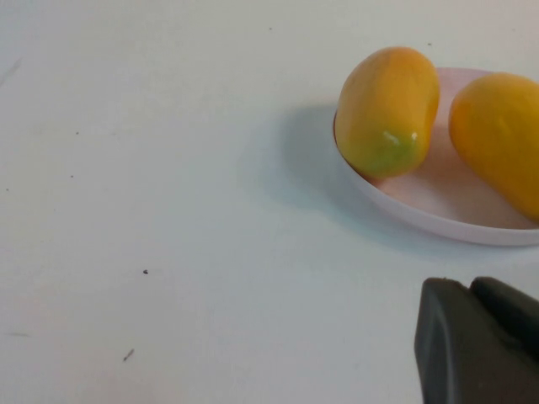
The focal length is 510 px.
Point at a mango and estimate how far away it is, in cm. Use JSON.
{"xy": [390, 94], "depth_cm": 29.2}
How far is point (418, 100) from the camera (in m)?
0.292
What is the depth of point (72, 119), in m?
0.404
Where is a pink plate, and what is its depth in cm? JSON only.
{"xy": [440, 198], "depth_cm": 31.8}
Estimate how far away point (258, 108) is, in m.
0.407
